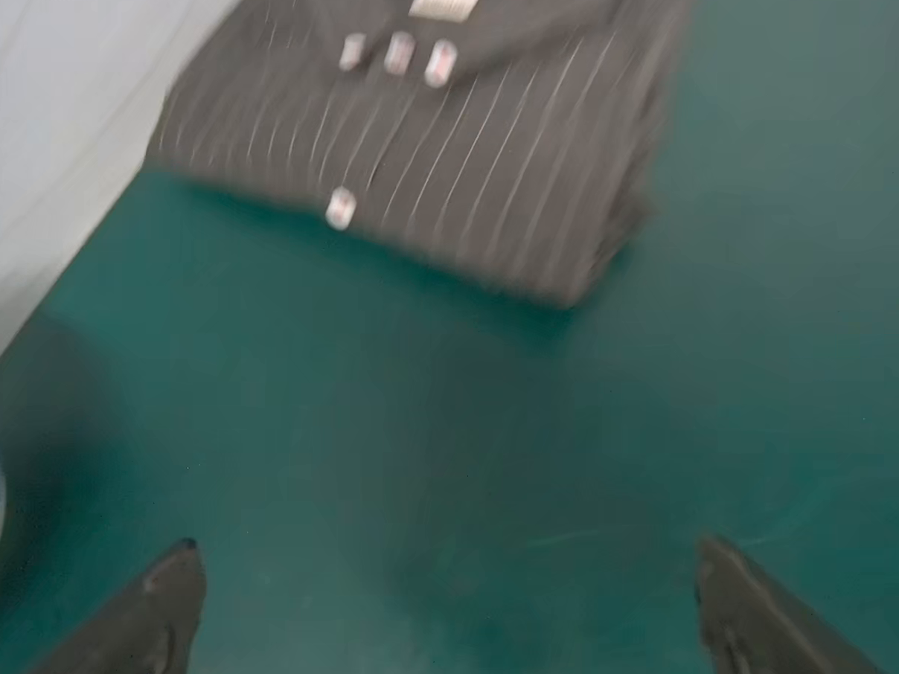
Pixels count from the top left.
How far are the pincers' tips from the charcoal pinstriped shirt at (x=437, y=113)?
18.1 centimeters.
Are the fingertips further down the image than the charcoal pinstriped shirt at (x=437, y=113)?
Yes.
